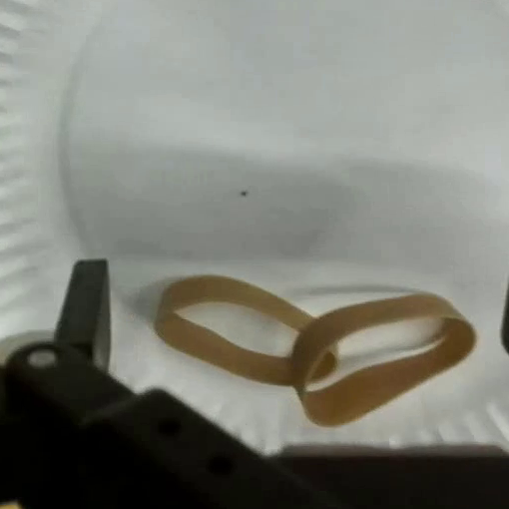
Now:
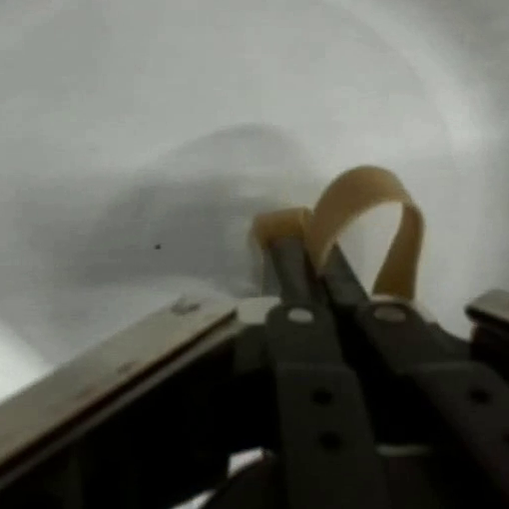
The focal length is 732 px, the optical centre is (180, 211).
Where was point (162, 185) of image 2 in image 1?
[298, 204]
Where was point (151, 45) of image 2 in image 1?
[312, 73]
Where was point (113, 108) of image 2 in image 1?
[265, 127]
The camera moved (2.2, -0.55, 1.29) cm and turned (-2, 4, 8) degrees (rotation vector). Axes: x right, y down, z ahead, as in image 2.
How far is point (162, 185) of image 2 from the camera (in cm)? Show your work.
Same point in image 1: (298, 204)
Lens distortion: small
Without the rotation = (298, 204) rotated by (2, -4, -8) degrees = (242, 166)
Disparity in x = 242 - 162 = 80 px
Pixels from centre = 242 - 180 = 62 px
Depth = (focal length × move right - pixels from centre × move ahead) / disparity = (732 × 2.2 - 62 × 1.29) / 80 = (1610.4 - 79.98) / 80 = 1530.42 / 80 = 19.1 cm
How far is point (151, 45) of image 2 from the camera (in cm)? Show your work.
Same point in image 1: (312, 73)
Lens distortion: small
Without the rotation = (312, 73) rotated by (2, -4, -8) degrees = (239, 34)
Disparity in x = 239 - 151 = 88 px
Pixels from centre = 239 - 180 = 59 px
Depth = (focal length × move right - pixels from centre × move ahead) / disparity = (732 × 2.2 - 59 × 1.29) / 88 = (1610.4 - 76.11) / 88 = 1534.29 / 88 = 17.4 cm
